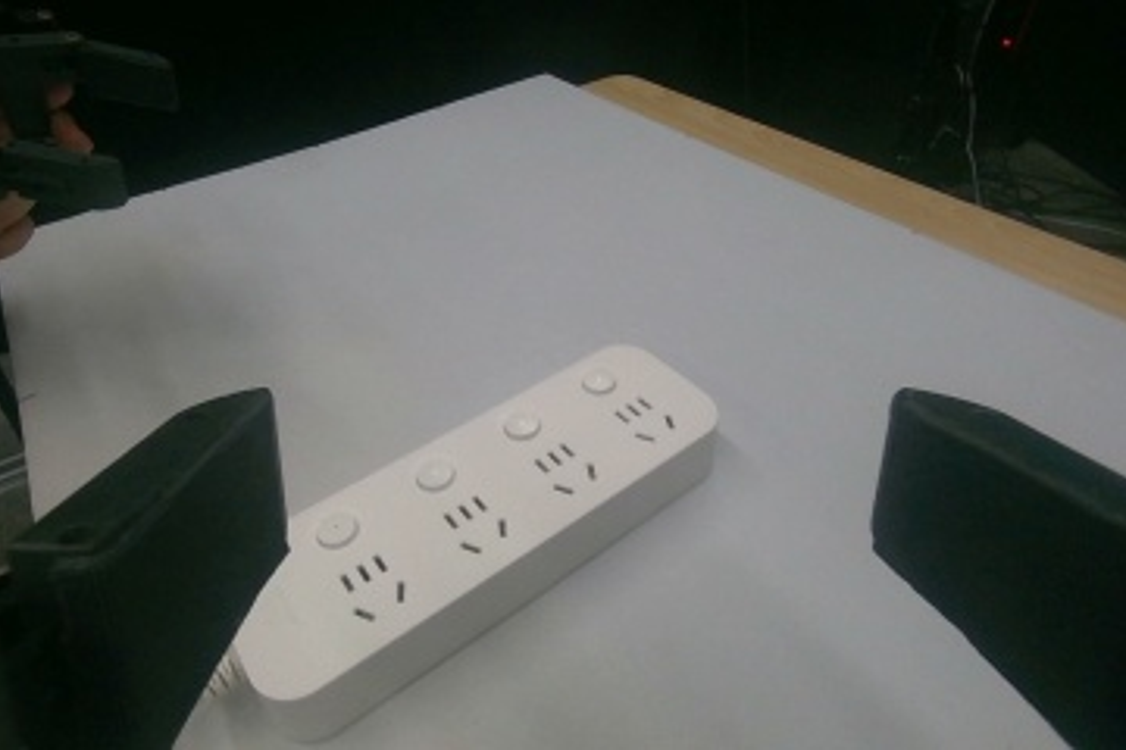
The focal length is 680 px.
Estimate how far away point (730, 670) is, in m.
0.24
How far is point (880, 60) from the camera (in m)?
1.67
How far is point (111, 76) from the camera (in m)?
0.33
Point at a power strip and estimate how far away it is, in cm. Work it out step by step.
Pixel: (495, 523)
Endpoints: (246, 673), (677, 373)
Apparent size = sqrt((677 - 246)^2 + (673 - 373)^2) = 525 px
Physical size: about 20.5 cm
Depth = focal length * physical size / apparent size = 680 * 20.5 / 525 = 26.6 cm
